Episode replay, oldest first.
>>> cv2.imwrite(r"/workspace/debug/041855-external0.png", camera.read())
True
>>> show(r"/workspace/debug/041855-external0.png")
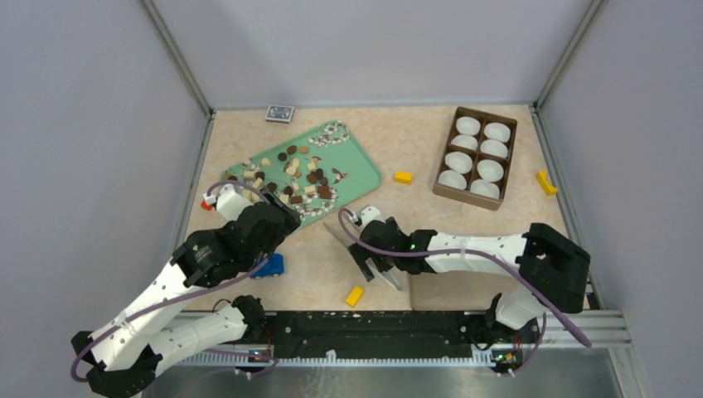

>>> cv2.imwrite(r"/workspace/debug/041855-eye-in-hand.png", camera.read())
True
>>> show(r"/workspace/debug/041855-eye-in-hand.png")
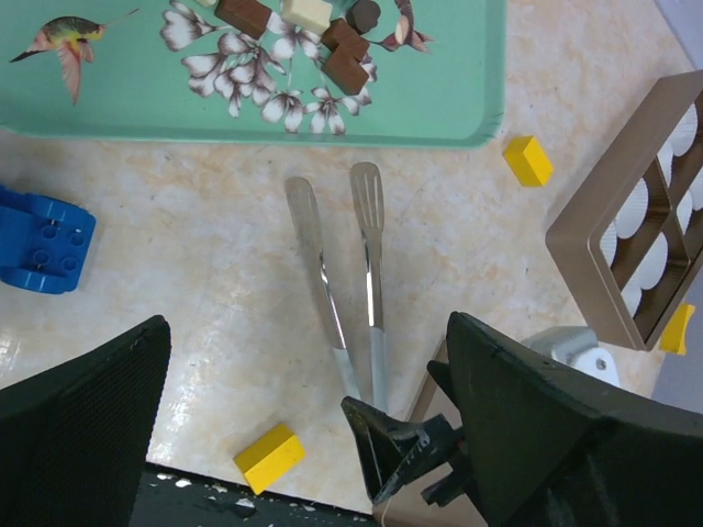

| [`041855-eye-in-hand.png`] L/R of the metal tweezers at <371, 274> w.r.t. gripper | right |
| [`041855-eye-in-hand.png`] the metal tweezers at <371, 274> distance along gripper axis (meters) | 0.189 |
